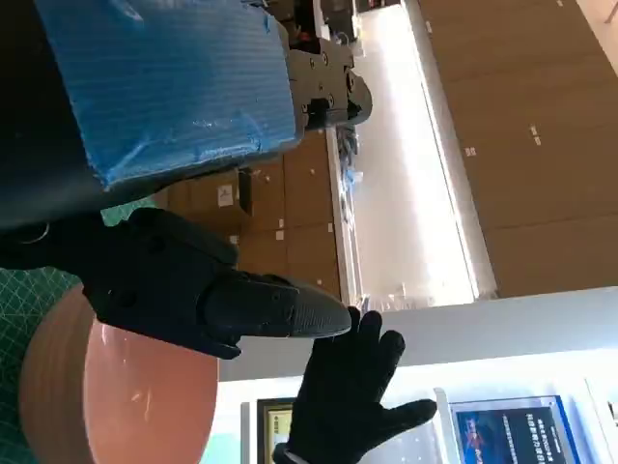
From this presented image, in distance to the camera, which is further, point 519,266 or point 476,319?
point 519,266

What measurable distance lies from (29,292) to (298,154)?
1.941m

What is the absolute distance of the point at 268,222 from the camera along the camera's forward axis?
2.030 m

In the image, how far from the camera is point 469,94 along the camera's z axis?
81.66 inches

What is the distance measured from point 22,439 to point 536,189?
6.527ft

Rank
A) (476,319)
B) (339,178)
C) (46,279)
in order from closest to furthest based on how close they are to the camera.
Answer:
(46,279) → (476,319) → (339,178)

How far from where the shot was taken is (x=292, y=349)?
1.045 m

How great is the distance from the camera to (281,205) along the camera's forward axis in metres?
2.057

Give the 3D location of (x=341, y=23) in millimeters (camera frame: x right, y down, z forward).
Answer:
(239, -1497, 2675)

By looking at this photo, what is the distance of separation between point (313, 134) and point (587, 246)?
4.767 feet

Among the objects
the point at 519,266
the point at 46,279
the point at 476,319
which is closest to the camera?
the point at 46,279

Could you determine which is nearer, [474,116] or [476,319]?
[476,319]

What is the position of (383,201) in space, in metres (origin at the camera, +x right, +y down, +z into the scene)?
(0.436, -0.188, 2.174)

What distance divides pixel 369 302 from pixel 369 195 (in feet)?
2.051

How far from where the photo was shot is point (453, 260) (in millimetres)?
1943

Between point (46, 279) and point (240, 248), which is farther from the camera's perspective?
point (240, 248)

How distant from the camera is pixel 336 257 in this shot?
1881mm

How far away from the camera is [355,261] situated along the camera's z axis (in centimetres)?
201.5

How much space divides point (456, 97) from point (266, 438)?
192.4 centimetres

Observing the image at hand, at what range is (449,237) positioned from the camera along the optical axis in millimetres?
2004

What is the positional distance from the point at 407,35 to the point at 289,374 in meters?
2.533

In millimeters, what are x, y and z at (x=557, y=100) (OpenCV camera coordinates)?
(1291, -694, 1937)

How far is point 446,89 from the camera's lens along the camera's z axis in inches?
83.52
